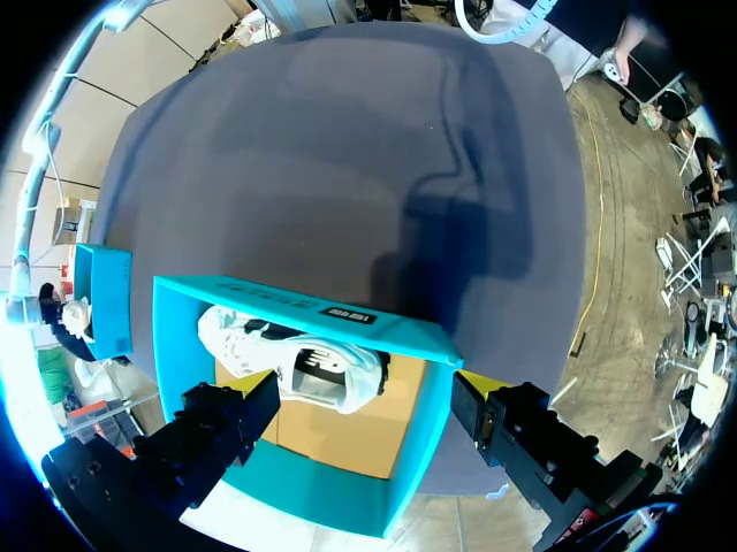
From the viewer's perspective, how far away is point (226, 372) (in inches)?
14.40

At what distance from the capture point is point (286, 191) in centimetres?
34.7

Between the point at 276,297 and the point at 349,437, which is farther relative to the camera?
the point at 349,437

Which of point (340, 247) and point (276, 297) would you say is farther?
point (340, 247)

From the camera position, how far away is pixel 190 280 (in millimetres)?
262

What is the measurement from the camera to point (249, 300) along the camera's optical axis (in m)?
0.23

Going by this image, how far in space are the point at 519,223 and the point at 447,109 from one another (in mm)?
213

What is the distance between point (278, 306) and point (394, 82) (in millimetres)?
404

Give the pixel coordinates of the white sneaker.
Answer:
[293, 368]

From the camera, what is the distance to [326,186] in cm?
33.6

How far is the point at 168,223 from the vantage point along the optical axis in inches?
15.79

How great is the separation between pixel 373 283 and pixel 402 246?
6.2cm

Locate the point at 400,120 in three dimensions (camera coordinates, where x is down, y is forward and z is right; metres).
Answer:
(-0.251, 0.316, 0.052)

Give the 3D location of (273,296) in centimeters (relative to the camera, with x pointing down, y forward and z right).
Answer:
(1.8, 28.7, -11.5)

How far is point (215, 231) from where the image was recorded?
37.2 centimetres

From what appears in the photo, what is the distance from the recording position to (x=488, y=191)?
0.975 feet

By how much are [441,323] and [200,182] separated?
51.3 cm

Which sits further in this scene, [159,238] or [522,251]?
[159,238]
